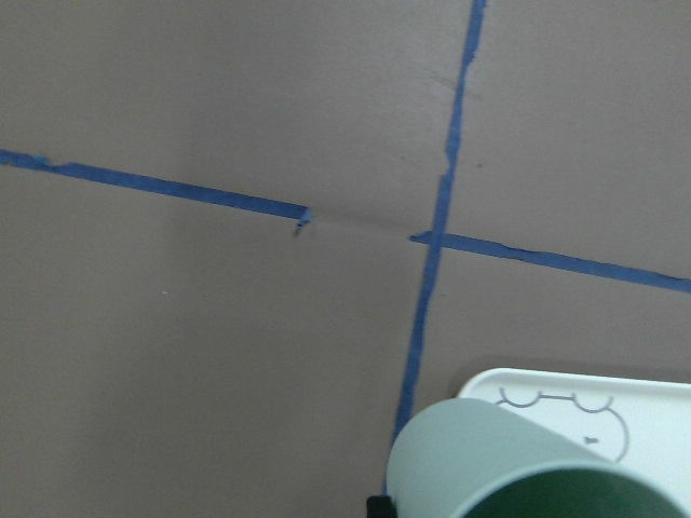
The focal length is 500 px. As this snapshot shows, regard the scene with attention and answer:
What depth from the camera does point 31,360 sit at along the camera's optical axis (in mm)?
321

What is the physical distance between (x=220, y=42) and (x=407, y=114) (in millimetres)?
141

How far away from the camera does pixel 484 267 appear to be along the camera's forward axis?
34.7 centimetres

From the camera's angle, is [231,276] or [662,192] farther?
[662,192]

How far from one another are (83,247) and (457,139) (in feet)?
0.872

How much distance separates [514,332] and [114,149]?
30.0 centimetres

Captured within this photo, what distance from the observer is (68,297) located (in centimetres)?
32.7

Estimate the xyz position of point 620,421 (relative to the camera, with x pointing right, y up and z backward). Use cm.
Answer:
(18.7, -11.2, -34.0)

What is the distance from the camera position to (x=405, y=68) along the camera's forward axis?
1.177 ft

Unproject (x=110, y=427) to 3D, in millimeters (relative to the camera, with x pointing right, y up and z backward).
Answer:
(-152, -110, -320)

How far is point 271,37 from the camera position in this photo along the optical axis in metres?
0.355

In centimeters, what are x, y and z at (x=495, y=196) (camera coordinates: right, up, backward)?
(10.5, 4.3, -35.3)

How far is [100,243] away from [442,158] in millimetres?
240

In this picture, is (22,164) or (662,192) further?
(662,192)

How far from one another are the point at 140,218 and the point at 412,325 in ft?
0.647

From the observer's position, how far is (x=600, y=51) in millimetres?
370

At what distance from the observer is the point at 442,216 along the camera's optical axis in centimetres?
34.9

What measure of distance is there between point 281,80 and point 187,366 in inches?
8.12

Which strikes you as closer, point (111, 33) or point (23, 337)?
point (23, 337)

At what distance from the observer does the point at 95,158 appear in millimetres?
338

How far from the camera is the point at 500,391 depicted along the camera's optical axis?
0.335 metres
